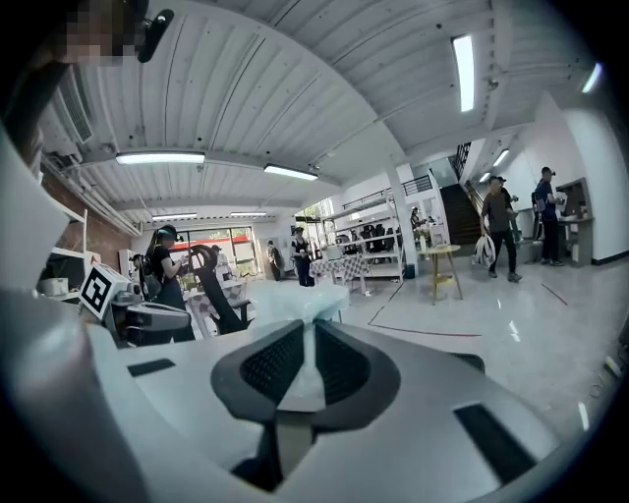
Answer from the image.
Measured from the camera, the spot at pixel (x=336, y=169) is 3.3 metres away.
Measured from the camera, the spot at pixel (x=317, y=274) is 2.7 metres away.
Measured from the camera, the spot at pixel (x=430, y=148) is 2.3 metres away.
Measured from the camera, the spot at pixel (x=275, y=114) is 1.5 metres away.
